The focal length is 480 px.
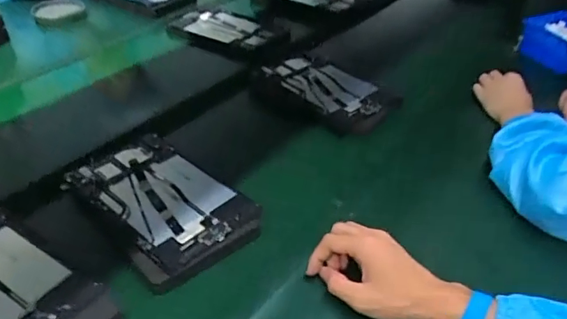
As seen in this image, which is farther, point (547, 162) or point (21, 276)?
point (547, 162)

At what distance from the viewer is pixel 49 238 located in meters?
0.56

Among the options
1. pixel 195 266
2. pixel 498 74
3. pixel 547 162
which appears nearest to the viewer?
pixel 195 266

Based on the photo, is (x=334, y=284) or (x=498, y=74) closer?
(x=334, y=284)

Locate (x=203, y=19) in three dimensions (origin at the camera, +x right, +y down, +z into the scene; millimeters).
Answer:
(-180, -310, 1096)

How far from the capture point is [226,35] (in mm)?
1025

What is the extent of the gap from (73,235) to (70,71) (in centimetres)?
80.6

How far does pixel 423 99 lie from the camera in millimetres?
836

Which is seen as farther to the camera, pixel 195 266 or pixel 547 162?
pixel 547 162

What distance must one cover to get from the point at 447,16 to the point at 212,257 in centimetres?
103.9

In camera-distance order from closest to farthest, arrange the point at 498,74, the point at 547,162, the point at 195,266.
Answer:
the point at 195,266, the point at 547,162, the point at 498,74

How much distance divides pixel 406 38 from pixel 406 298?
0.98 metres

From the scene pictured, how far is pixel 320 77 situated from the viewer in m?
0.88

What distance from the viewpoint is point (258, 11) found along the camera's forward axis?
1.16 metres

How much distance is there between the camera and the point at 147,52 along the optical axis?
120.8 centimetres

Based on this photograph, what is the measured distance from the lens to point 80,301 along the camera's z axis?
0.49 metres

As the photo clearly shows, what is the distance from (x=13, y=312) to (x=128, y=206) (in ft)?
0.59

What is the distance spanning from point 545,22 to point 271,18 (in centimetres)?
58.7

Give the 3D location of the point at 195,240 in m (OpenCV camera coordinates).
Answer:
(-0.105, 0.097, 0.564)

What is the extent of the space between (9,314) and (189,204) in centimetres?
23.2

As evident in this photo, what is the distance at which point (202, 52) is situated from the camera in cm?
106.7

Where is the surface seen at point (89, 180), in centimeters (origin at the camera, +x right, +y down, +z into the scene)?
(-25.9, 2.9, 63.6)

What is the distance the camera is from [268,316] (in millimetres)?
482
